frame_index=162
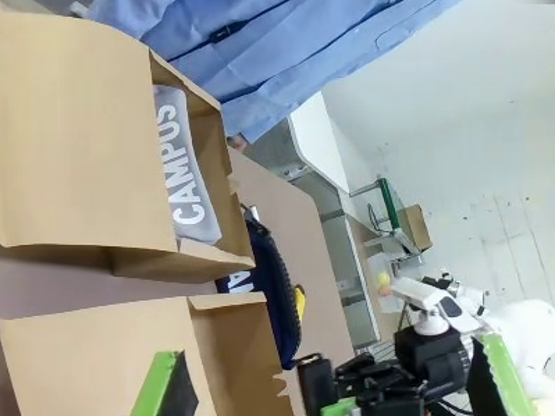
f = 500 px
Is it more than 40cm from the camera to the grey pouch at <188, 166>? Yes.
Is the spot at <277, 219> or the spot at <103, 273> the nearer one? The spot at <103, 273>.
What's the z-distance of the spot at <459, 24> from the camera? 261.4cm.
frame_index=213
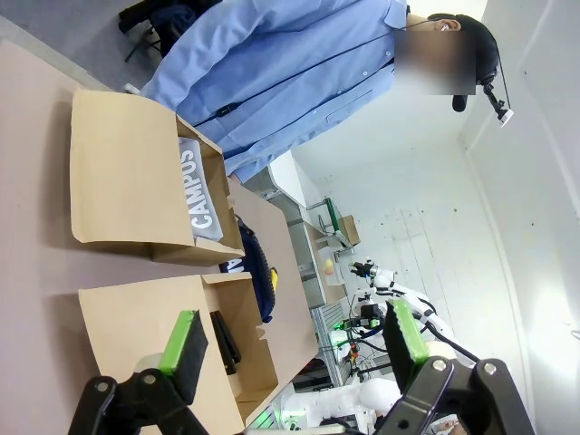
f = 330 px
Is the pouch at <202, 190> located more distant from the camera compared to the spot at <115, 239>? Yes.
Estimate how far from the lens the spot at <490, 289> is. 306.6cm.
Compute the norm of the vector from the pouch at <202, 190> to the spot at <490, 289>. 352.7cm.
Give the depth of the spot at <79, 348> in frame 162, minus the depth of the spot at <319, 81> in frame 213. -33.8cm.
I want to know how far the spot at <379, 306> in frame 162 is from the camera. 221.1cm.
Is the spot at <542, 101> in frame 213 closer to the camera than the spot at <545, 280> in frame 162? Yes.
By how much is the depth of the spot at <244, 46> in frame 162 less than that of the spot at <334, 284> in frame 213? 174.3cm.
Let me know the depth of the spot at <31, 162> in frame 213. 30.1cm.
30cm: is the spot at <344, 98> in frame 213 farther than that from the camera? Yes.
